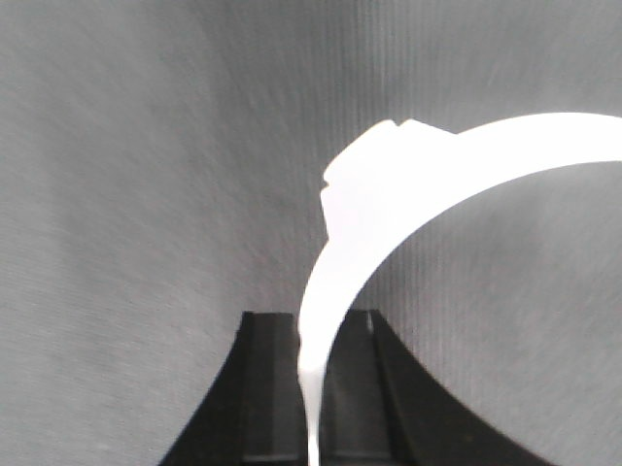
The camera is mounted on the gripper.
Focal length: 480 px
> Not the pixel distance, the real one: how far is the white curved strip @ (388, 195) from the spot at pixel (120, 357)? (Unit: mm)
141 mm
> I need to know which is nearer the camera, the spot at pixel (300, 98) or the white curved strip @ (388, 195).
The white curved strip @ (388, 195)
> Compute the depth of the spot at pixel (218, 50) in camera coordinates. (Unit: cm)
17.3 cm
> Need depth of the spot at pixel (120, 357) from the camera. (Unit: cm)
19.1 cm
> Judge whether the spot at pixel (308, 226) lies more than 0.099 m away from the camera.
Yes
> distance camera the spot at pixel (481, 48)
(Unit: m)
0.168 m
